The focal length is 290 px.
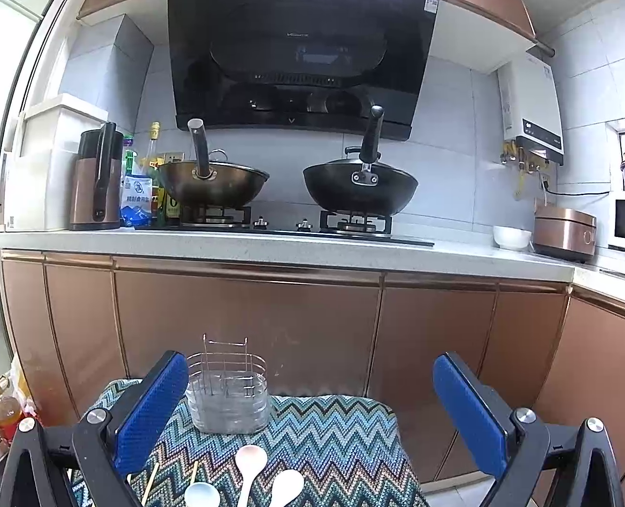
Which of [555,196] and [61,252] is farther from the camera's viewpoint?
[555,196]

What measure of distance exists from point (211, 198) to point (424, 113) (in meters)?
0.92

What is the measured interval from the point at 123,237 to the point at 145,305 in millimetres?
151

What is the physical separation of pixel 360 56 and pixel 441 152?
22.43 inches

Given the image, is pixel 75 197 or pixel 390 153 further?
pixel 390 153

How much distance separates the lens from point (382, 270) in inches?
21.62

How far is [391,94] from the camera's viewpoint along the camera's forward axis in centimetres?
90.0

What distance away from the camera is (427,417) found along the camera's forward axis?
2.007 feet

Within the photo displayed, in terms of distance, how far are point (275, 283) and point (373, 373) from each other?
0.29 metres

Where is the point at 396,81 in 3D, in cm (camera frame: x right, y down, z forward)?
(29.1, -60.3, 85.8)

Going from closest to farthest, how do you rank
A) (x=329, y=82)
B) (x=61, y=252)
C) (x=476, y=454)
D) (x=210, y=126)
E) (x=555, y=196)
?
(x=476, y=454), (x=61, y=252), (x=329, y=82), (x=210, y=126), (x=555, y=196)

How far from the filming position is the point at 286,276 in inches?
21.32

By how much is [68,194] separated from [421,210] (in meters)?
1.22

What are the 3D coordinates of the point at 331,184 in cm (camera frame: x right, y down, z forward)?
(4.7, -17.3, 71.6)

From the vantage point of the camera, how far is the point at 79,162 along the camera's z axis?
534mm

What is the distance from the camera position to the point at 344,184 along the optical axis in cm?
69.1

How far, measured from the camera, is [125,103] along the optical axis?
0.88m

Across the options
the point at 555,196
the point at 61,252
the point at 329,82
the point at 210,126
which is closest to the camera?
the point at 61,252

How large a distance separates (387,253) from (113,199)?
664mm

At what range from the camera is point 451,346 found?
58.6 centimetres

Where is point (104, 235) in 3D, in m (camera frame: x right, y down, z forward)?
(-0.441, -0.045, 0.507)

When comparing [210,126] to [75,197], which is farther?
[210,126]

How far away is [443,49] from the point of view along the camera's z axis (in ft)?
3.15
